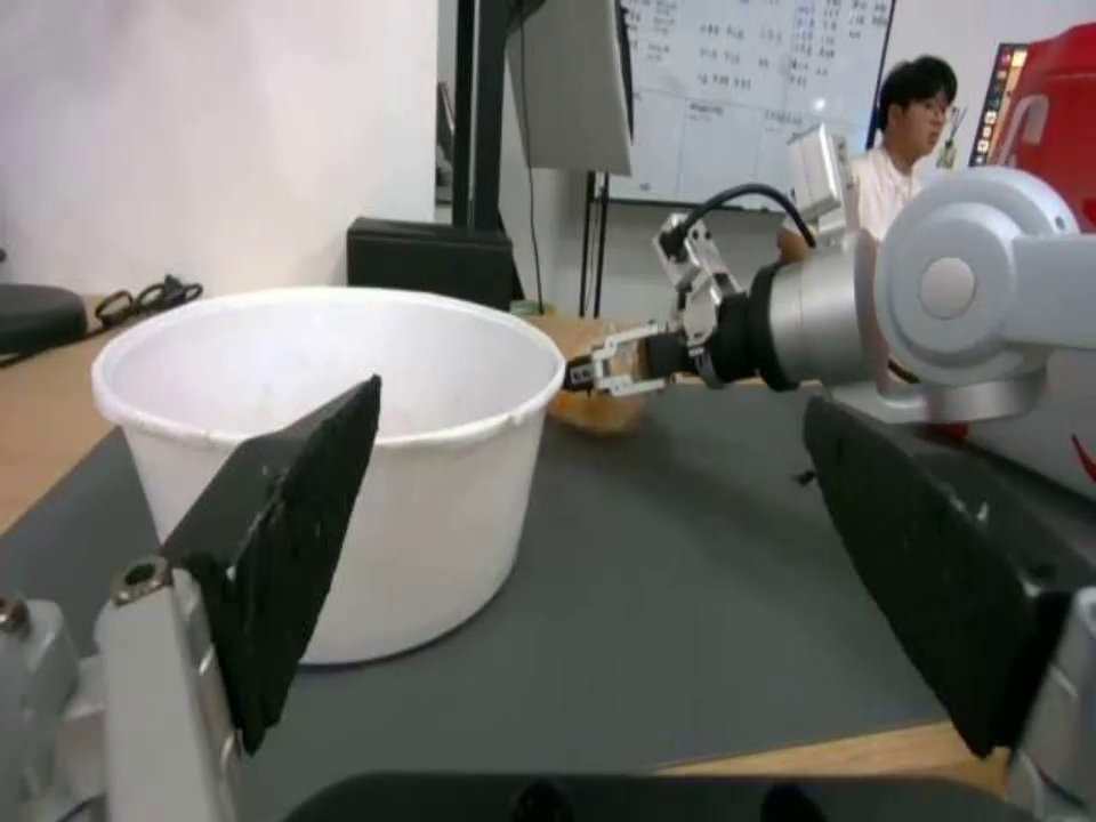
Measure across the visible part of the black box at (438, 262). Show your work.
Actual span ~ 20.3 cm
Edge pixels: (347, 252), (514, 271)
Apparent span = sqrt((514 - 347)**2 + (271 - 252)**2) = 168 px
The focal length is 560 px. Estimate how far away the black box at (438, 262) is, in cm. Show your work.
Distance = focal length * actual span / apparent span = 560 * 20.3 / 168 = 67.7 cm
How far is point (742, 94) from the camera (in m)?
2.891
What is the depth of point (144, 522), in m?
0.329
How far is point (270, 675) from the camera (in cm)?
8.7
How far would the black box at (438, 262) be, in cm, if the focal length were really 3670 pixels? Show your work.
Distance = focal length * actual span / apparent span = 3670 * 20.3 / 168 = 443.5 cm
